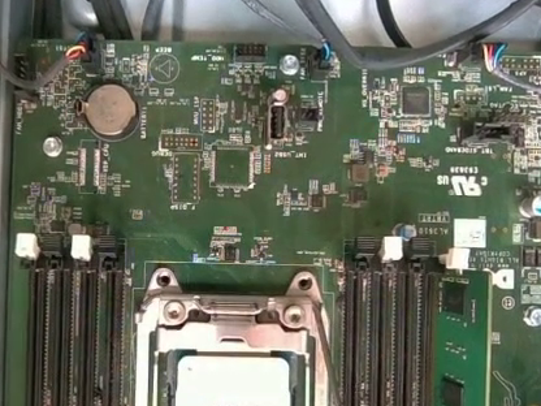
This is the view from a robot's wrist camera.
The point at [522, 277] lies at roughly 21.7 centimeters from the camera.
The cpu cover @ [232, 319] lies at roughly 19.6 centimeters from the camera.
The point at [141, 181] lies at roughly 20.3 centimeters from the camera.
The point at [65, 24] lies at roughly 22.1 centimeters from the camera.
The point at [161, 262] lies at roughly 20.1 centimeters from the camera.
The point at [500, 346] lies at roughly 21.3 centimeters from the camera.
